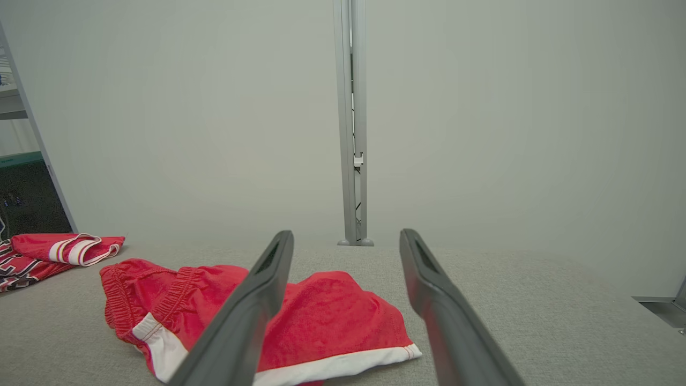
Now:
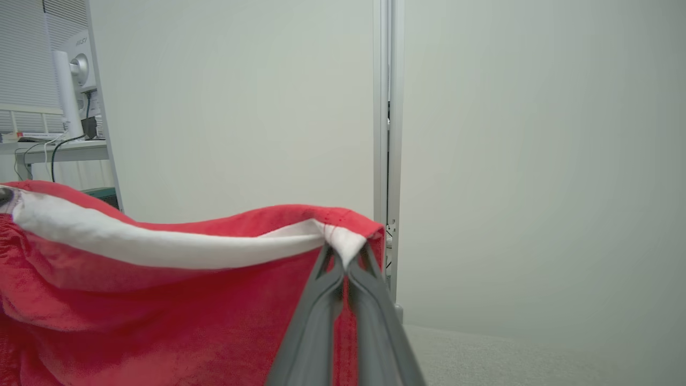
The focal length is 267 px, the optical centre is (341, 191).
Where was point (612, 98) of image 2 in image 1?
[575, 16]
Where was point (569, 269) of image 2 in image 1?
[531, 187]
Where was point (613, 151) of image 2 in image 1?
[573, 69]
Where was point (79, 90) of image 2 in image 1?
out of view
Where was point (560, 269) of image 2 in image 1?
[523, 188]
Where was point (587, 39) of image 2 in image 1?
out of view
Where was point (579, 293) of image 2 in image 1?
[539, 208]
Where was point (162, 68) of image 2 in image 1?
out of view
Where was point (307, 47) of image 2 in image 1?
out of view
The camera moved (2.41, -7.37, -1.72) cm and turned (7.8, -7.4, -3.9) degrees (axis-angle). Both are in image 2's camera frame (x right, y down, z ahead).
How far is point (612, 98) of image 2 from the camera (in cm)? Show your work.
Same point in image 1: (575, 16)
Lens distortion: too large to triangulate
Depth by eye ≈ 53.9 cm
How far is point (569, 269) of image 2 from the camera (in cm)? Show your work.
Same point in image 1: (531, 187)
Lens distortion: too large to triangulate
Depth by eye ≈ 61.8 cm
